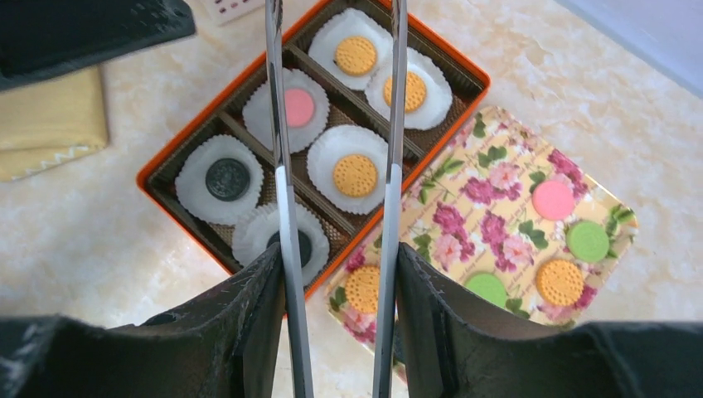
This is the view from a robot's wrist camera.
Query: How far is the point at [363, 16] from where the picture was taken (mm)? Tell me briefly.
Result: Along the camera's viewing axis, the point at [363, 16] is 421 millimeters out.
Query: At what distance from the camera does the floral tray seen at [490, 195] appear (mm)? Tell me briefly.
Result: Measured from the camera, the floral tray seen at [490, 195] is 395 millimeters away.
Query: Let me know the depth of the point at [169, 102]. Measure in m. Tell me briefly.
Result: The camera is separated from the point at [169, 102] by 0.417 meters.
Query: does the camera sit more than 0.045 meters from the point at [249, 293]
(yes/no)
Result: yes
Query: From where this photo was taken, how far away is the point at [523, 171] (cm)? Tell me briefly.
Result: The range from the camera to the point at [523, 171] is 40.3 centimeters.
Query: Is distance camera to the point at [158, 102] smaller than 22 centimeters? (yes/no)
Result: no
